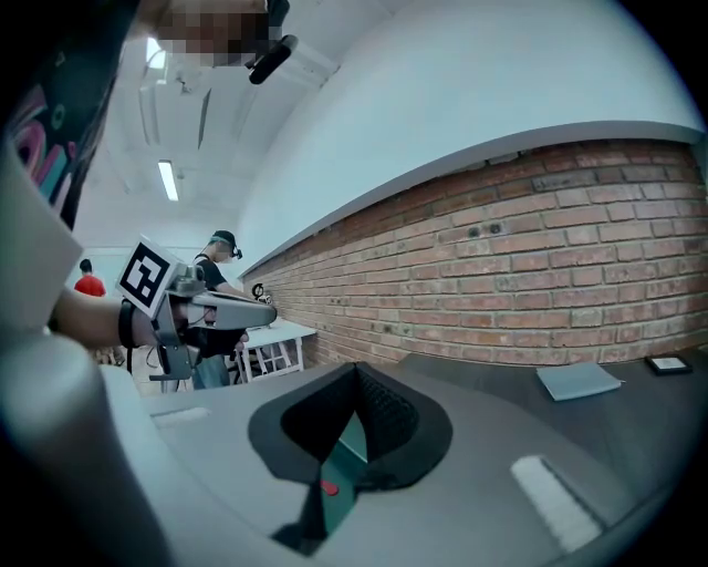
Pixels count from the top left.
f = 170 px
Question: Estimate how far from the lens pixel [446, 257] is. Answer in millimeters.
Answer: 521

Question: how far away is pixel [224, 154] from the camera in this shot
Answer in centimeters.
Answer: 170.7

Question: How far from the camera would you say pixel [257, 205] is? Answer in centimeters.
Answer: 190.8

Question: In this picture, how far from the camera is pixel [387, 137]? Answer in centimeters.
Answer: 50.9

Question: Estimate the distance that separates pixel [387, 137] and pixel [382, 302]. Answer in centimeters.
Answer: 66.9

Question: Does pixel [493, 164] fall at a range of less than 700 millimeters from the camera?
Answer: Yes

